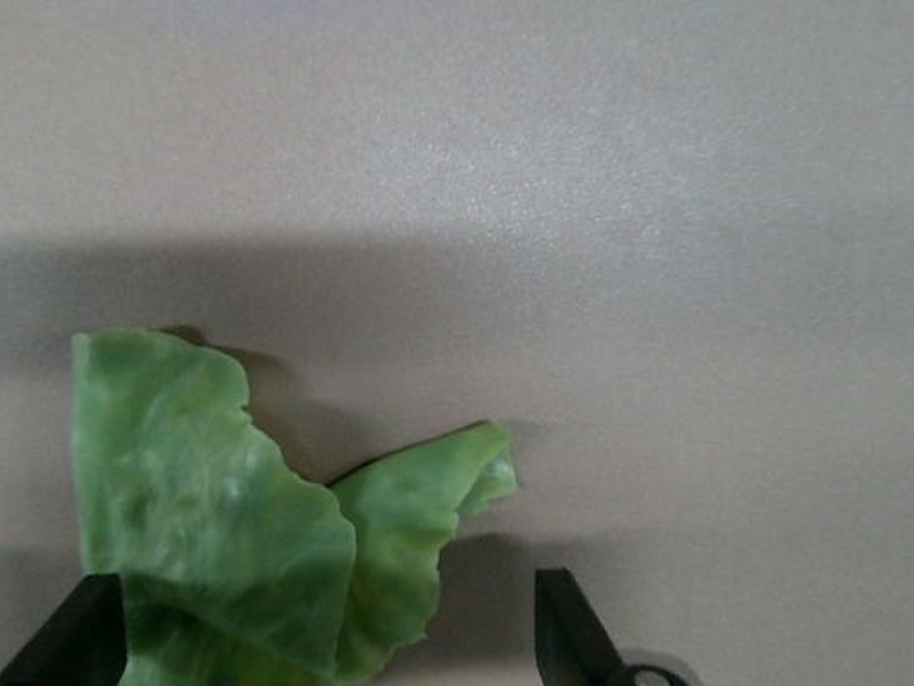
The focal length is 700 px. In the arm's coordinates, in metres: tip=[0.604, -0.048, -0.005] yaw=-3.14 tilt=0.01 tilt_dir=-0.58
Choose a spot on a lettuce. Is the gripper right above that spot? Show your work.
Lettuce: at (247, 562)
Going straight down, the gripper lands at: (330, 581)
Offset right in the picture ≈ -0.016 m
Offset up in the picture ≈ 0.013 m
Picture right, in the arm's axes = (cos(yaw), sin(yaw)) = (cos(-3.14), sin(-3.14)) = (-1.000, -0.002)
Picture up, in the arm's axes = (-sin(yaw), cos(yaw)) = (0.002, -1.000)
Move = offset right × picture right + offset up × picture up = -0.016 × (-1.000, -0.002) + 0.013 × (0.002, -1.000) = (0.016, -0.013) m
Goal = tip + move = (0.604, -0.048) + (0.016, -0.013) = (0.620, -0.061) m
Length of the move = √(0.016² + (-0.013)²) = 0.021 m
Lined up (within 0.02 m)? 0.021 ≥ 0.02, so no
